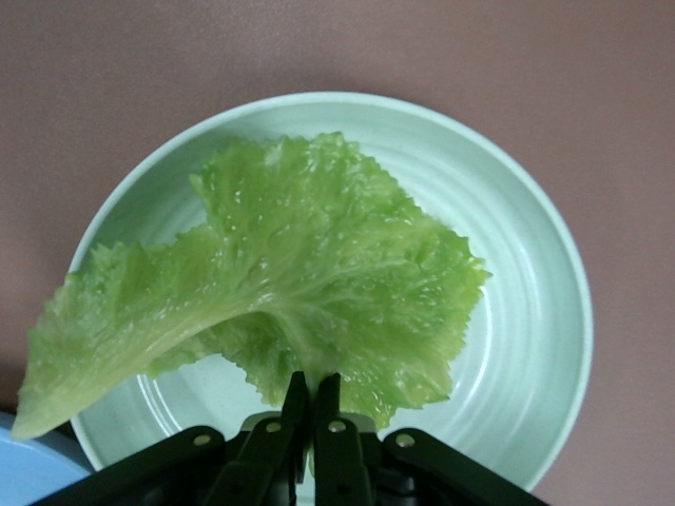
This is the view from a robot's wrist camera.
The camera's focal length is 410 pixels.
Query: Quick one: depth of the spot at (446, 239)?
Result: 5.8 inches
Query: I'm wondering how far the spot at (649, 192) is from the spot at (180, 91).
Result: 7.7 inches
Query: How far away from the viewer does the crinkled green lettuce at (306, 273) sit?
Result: 5.4 inches
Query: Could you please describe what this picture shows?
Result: A black gripper is at a green lettuce leaf over a pale mint plate on a brownish surface, with part of a blue object at the lower left.
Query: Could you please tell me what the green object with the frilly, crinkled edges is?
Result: It is a lettuce leaf.
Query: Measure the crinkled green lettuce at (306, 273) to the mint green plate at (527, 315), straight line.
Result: 3.7 inches
